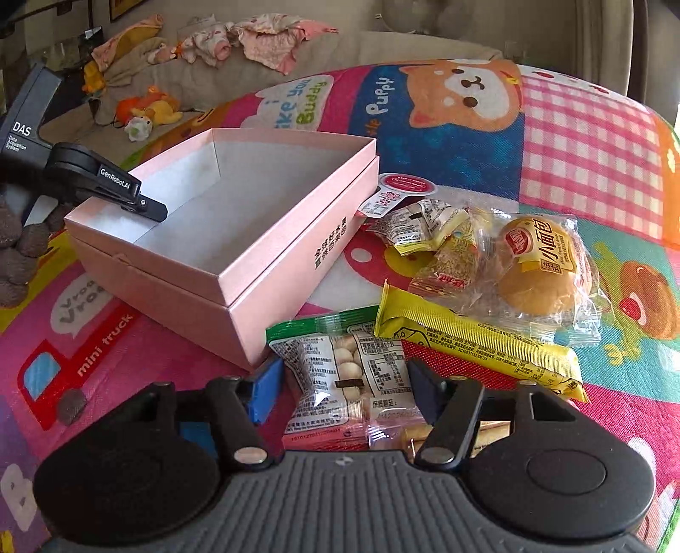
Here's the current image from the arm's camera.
Input: Give a pixel on the yellow bar packet, and its distance along the optical axis in millimeters.
Output: (x=475, y=345), 148 millimetres
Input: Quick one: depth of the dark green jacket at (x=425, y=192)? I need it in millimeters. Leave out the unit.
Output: dark green jacket not visible
Input: Length of the straight line joining point (x=167, y=371) and point (x=415, y=286)? I need it in millimeters. Leave out the unit.
Output: 161
Input: What is the depth value of point (x=254, y=196)? I need it in millimeters. Leave out the unit.
Output: 294
Input: How far apart are the colourful play mat at (x=573, y=141) and point (x=227, y=531) in real space, point to point? I need it in millimeters. Leave out the unit.
Output: 403
